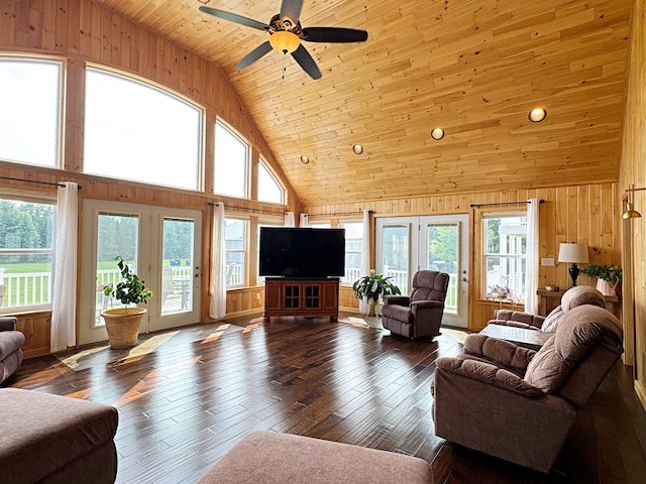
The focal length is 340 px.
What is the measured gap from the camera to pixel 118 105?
204 inches

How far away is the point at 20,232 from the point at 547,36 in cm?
666

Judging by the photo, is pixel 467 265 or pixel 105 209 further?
pixel 467 265

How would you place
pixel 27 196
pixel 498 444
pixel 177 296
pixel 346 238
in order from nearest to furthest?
pixel 498 444 → pixel 27 196 → pixel 177 296 → pixel 346 238

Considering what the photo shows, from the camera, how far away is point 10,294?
13.9ft

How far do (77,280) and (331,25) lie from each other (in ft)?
15.9

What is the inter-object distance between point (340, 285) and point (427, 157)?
3.42m

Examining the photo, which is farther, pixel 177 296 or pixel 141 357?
pixel 177 296

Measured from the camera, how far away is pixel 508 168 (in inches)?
209

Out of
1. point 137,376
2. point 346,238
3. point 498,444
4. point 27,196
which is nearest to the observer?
point 498,444

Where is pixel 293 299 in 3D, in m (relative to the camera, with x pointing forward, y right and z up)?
(6.50, -0.58, -1.12)

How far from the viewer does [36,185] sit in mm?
4293

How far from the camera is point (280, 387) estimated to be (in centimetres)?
340

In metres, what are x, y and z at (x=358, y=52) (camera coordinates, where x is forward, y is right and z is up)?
(4.61, 0.49, 2.60)

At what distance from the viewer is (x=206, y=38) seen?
5.29 meters

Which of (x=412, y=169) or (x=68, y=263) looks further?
(x=412, y=169)

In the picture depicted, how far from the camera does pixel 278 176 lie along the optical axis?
761 cm

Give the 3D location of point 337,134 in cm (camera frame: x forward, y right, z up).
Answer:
(602, 26, 193)

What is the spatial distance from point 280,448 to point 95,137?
5260 millimetres

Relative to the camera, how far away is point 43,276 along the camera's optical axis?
4.48m

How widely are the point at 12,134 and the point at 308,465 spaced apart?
5353 millimetres

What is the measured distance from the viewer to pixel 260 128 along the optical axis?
6.95 m

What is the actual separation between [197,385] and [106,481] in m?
1.54
